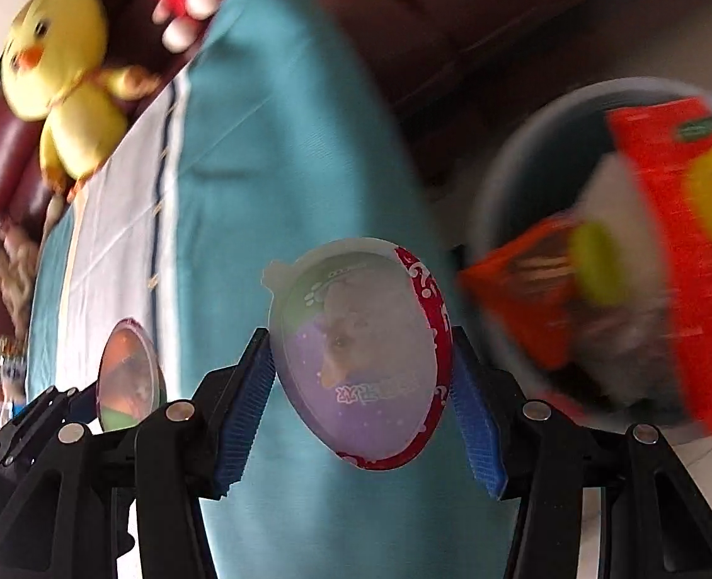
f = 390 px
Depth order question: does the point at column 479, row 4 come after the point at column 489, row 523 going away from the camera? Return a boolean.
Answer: True
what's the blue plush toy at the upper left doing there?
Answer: The plush toy at the upper left is yellow, not blue, and it's resting by the edge of the cloth.
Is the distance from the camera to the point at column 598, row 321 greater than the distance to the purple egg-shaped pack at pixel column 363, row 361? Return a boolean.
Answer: True
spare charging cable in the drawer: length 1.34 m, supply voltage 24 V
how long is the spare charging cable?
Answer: The spare charging cable is 1.34 m long.
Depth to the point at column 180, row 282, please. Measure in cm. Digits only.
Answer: 30.2
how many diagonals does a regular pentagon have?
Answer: A regular pentagon has five diagonals.
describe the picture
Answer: A gripper is over a teal and white cloth with an egg-shaped pack between its jaws, with plush toys at the upper left and a bin of colorful wrappers on the right.
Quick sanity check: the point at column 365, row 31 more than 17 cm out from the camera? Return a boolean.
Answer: True
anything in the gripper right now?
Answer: Yes, it's holding an egg-shaped pack with a red patterned edge between its two blue pads.
